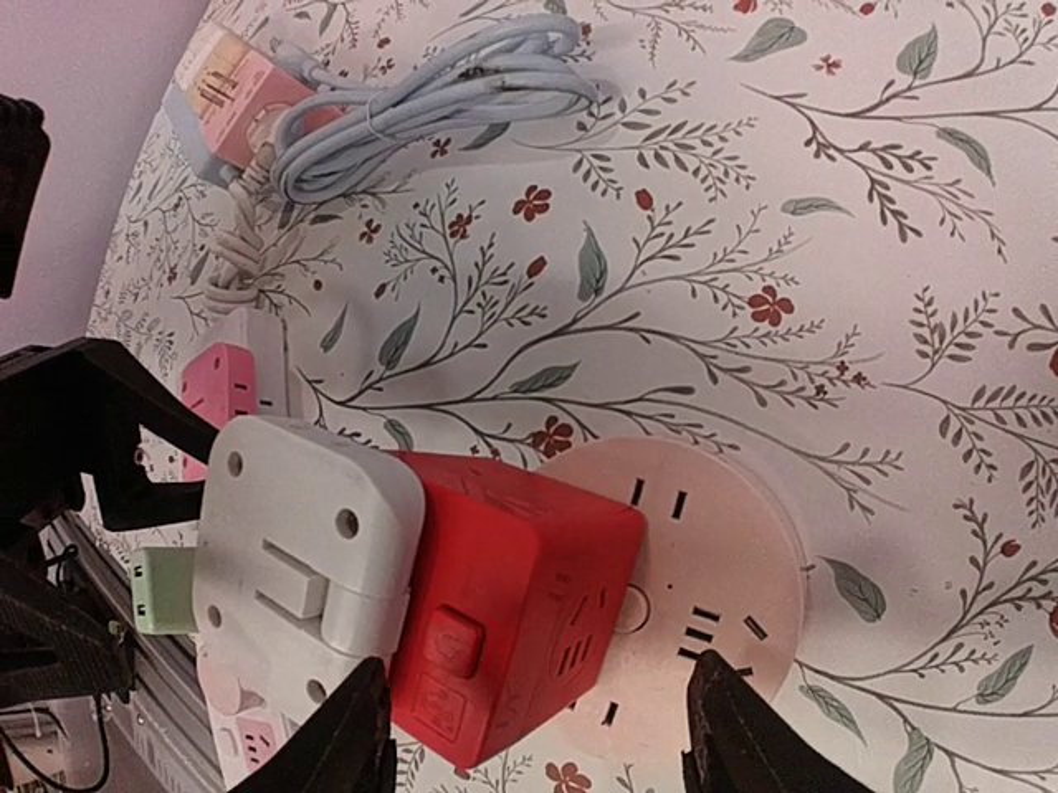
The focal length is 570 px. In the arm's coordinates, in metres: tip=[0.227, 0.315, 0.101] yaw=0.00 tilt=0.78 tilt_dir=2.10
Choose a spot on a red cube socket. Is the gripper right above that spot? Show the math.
Red cube socket: pixel (526, 557)
Where the gripper would land: (636, 623)
Error right in the picture ≈ -0.002 m
Error up in the picture ≈ 0.024 m
Picture right, in the arm's axes = (cos(yaw), sin(yaw)) = (cos(0.00), sin(0.00)) = (1.000, 0.000)
Picture up, in the arm's axes = (-sin(yaw), cos(yaw)) = (0.000, 1.000)
Move = error right · picture right + error up · picture up = -0.002 · (1.000, 0.000) + 0.024 · (0.000, 1.000) = (-0.002, 0.024) m
Goal = tip + move = (0.227, 0.315) + (-0.002, 0.024) = (0.225, 0.339) m
Distance to move = √((-0.002)² + 0.024²) = 0.024 m
Lined up (within 0.02 m)? 0.024 ≥ 0.02, so no
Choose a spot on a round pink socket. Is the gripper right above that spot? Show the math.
Round pink socket: pixel (718, 582)
Where the gripper would land: (636, 623)
Error right in the picture ≈ 0.024 m
Error up in the picture ≈ 0.012 m
Picture right, in the arm's axes = (cos(yaw), sin(yaw)) = (cos(0.00), sin(0.00)) = (1.000, 0.000)
Picture up, in the arm's axes = (-sin(yaw), cos(yaw)) = (0.000, 1.000)
Move = error right · picture right + error up · picture up = 0.024 · (1.000, 0.000) + 0.012 · (0.000, 1.000) = (0.024, 0.012) m
Goal = tip + move = (0.227, 0.315) + (0.024, 0.012) = (0.251, 0.327) m
Distance to move = √(0.024² + 0.012²) = 0.027 m
Lined up (within 0.02 m)? 0.027 ≥ 0.02, so no
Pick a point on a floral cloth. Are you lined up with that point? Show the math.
Floral cloth: pixel (777, 260)
Where the gripper would land: (636, 623)
Error right in the picture ≈ 0.049 m
Error up in the picture ≈ 0.111 m
Picture right, in the arm's axes = (cos(yaw), sin(yaw)) = (cos(0.00), sin(0.00)) = (1.000, 0.000)
Picture up, in the arm's axes = (-sin(yaw), cos(yaw)) = (0.000, 1.000)
Move = error right · picture right + error up · picture up = 0.049 · (1.000, 0.000) + 0.111 · (0.000, 1.000) = (0.049, 0.111) m
Goal = tip + move = (0.227, 0.315) + (0.049, 0.111) = (0.276, 0.426) m
Distance to move = √(0.049² + 0.111²) = 0.121 m
Lined up (within 0.02 m)? 0.121 ≥ 0.02, so no
